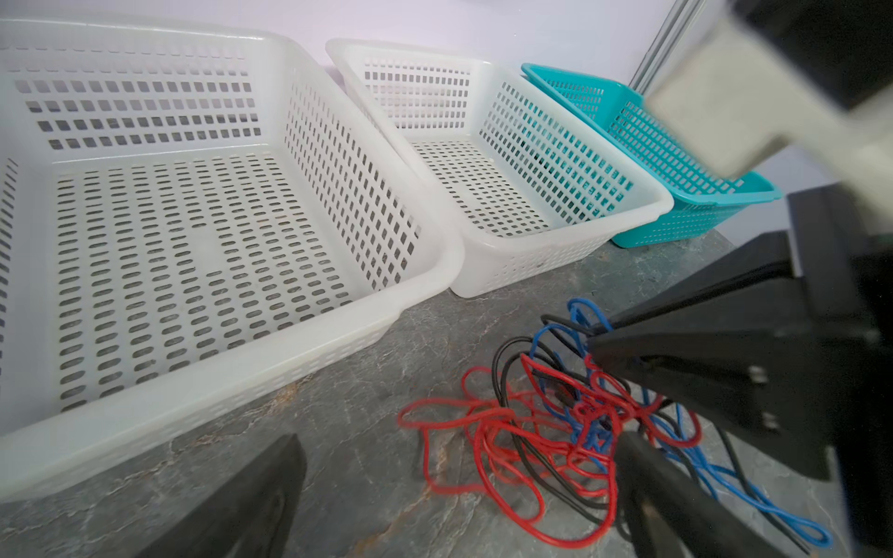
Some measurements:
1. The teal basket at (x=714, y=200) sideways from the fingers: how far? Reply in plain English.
Should be 29.1 centimetres to the right.
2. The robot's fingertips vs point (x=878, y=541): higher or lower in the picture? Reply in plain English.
In the picture, the robot's fingertips appear higher than point (x=878, y=541).
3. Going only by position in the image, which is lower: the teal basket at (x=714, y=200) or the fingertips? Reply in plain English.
In the image, the fingertips appear lower than the teal basket at (x=714, y=200).
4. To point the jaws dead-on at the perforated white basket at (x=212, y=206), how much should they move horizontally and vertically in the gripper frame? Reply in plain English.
21.9 centimetres to the left and 1.0 centimetres up, roughly.
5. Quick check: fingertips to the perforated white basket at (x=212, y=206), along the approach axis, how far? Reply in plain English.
About 22.7 centimetres.
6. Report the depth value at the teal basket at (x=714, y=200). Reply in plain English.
Close to 34.3 centimetres.
